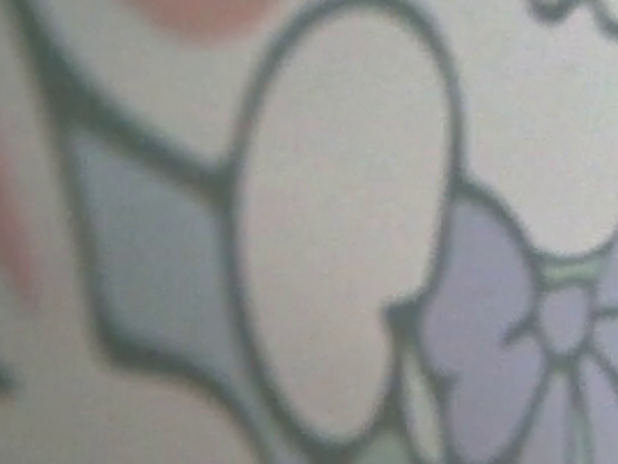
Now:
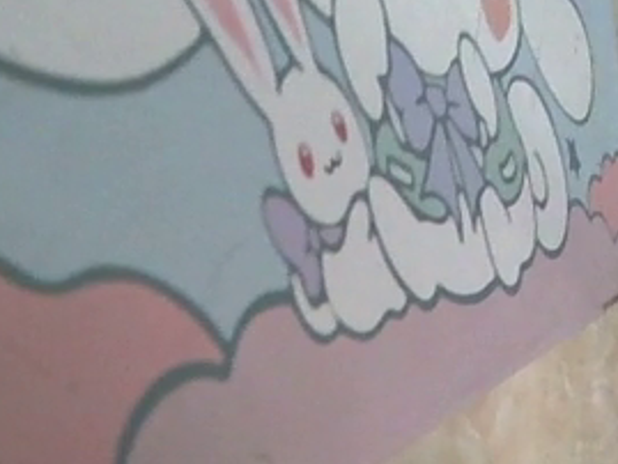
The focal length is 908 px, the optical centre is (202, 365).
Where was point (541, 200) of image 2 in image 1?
out of view
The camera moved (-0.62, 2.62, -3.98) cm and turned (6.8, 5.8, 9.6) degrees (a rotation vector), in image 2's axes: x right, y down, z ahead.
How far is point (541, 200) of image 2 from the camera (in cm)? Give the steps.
Match in image 1: out of view, so can't triangulate
Estimated depth: about 10.4 cm
